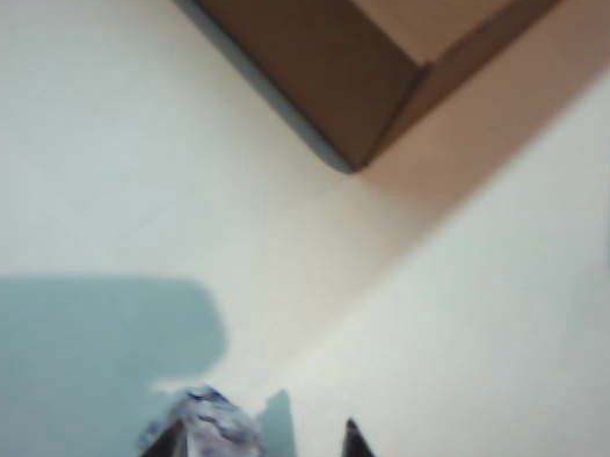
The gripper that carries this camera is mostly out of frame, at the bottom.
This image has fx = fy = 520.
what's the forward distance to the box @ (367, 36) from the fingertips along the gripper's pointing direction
5.8cm forward.
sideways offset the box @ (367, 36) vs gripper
2.0cm to the right to line up with the box @ (367, 36).
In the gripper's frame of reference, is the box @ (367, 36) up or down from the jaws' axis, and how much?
6.0cm up in the tool frame.
